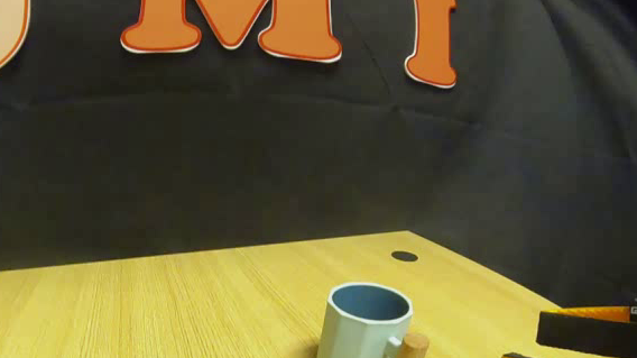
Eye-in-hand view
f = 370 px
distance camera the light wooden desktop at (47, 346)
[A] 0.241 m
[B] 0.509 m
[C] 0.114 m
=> A
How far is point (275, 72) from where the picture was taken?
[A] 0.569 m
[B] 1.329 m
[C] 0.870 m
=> A
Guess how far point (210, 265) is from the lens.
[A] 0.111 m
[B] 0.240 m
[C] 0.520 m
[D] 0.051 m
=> C
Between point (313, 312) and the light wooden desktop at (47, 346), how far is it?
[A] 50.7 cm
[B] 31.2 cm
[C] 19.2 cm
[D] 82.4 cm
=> B
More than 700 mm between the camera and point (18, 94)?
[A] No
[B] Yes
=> A
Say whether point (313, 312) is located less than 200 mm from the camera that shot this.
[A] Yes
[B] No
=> B
